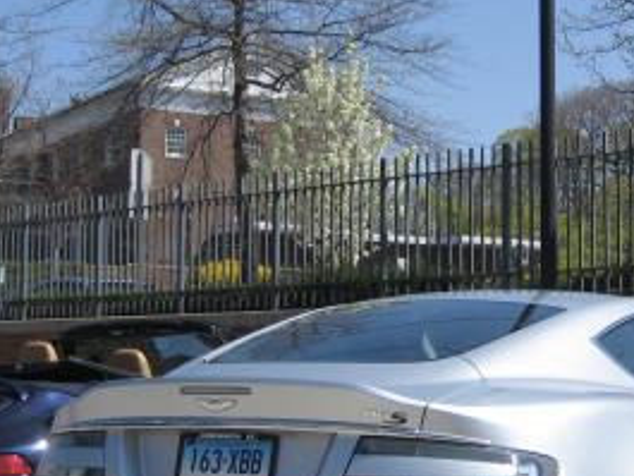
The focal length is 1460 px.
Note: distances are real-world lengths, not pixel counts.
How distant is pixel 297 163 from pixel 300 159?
7.0 inches

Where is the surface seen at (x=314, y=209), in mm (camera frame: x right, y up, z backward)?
(-19, 269, -13835)

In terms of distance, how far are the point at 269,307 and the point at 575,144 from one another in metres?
3.54

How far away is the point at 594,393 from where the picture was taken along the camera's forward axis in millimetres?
4711

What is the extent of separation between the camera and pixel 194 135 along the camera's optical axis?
27688 millimetres

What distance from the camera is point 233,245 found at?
14536 mm

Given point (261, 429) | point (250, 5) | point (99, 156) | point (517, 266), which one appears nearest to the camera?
point (261, 429)

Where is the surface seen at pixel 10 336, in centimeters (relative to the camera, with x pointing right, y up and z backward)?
(-340, -110, -1652)

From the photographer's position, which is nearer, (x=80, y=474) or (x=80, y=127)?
(x=80, y=474)

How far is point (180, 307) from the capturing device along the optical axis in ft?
49.1

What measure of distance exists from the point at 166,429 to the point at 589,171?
24.7ft

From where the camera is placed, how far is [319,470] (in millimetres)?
4307

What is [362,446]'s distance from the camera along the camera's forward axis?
14.1 feet

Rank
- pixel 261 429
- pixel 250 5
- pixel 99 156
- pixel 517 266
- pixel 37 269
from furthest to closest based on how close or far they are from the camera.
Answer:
pixel 99 156 → pixel 250 5 → pixel 37 269 → pixel 517 266 → pixel 261 429

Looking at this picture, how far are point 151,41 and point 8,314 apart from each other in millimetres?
7913

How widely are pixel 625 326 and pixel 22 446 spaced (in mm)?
3211

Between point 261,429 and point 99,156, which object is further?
point 99,156

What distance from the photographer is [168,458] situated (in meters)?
4.62

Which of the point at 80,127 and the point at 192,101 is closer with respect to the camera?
the point at 192,101

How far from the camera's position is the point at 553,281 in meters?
11.4

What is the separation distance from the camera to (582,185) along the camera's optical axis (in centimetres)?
1167

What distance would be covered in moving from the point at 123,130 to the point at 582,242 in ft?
52.4

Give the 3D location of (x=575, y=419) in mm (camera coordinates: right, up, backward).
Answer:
(796, -560, -4458)
